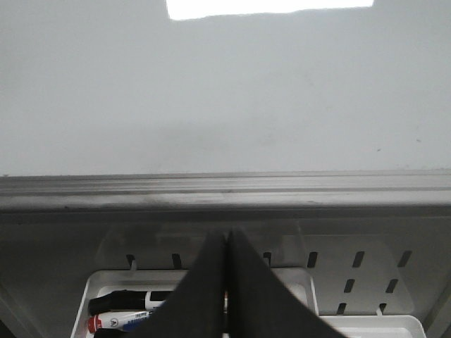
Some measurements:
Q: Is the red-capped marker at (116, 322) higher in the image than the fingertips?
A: no
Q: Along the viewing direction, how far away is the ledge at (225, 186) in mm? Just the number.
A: 191
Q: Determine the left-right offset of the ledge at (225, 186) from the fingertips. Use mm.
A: 1 to the left
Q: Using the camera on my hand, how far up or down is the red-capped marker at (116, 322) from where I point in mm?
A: 155 down
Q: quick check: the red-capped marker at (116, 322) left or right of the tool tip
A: left
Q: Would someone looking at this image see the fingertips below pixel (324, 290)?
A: no
